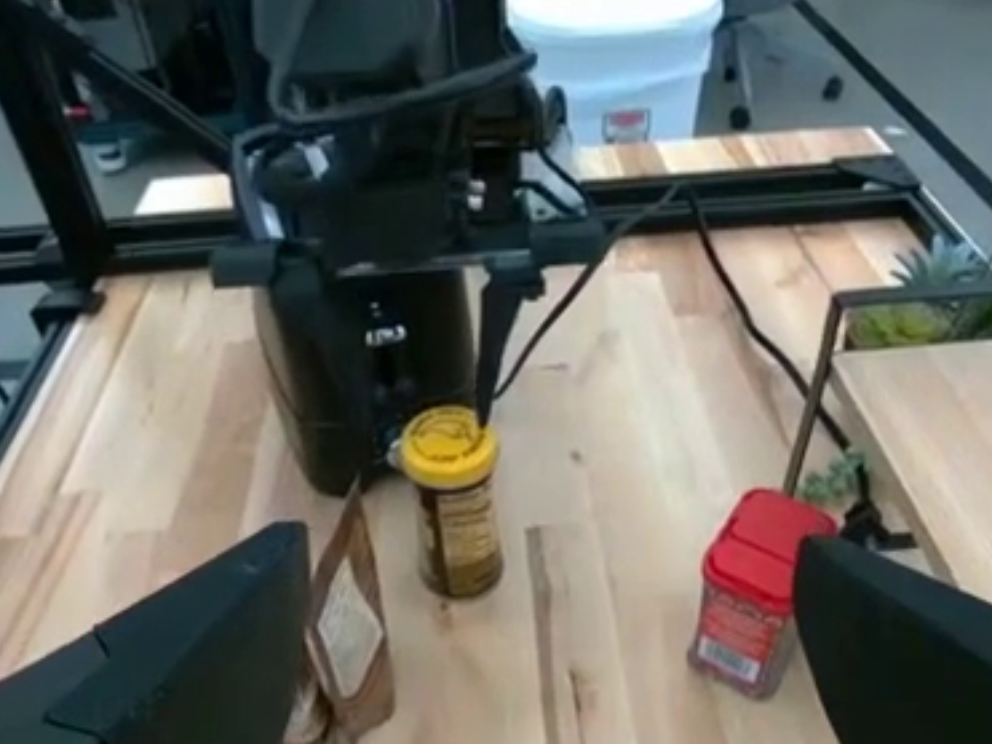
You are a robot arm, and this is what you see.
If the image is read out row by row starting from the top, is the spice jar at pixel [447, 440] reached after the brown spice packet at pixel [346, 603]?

no

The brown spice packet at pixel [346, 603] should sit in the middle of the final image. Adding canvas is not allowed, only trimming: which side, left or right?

right

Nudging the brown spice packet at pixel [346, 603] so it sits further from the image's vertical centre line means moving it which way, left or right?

left

